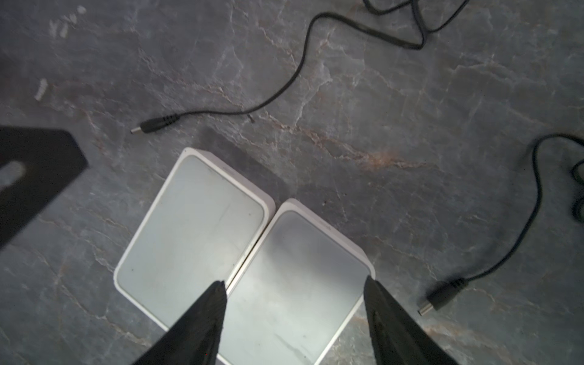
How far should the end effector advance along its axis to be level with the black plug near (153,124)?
It's 9.2 cm.

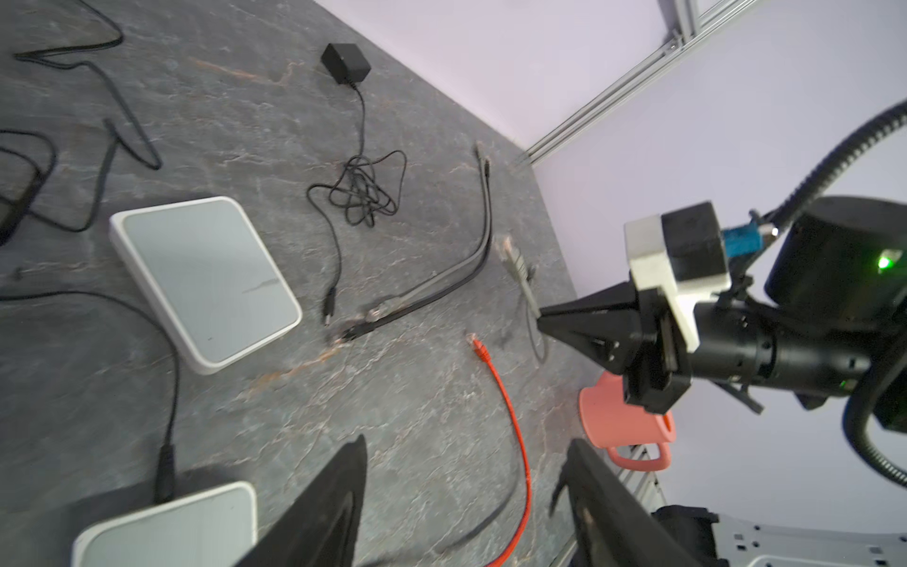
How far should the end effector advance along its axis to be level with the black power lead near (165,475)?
It's 4.9 cm.

